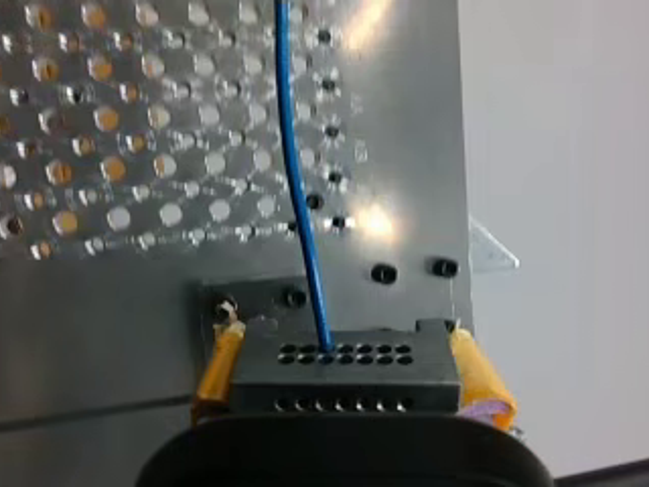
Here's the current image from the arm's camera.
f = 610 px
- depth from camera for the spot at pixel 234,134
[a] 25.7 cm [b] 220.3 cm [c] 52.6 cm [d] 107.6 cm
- a
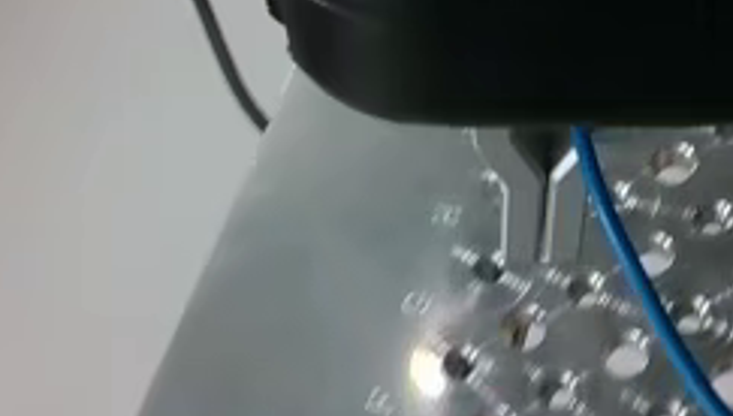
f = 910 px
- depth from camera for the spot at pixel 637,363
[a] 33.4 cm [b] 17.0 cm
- b
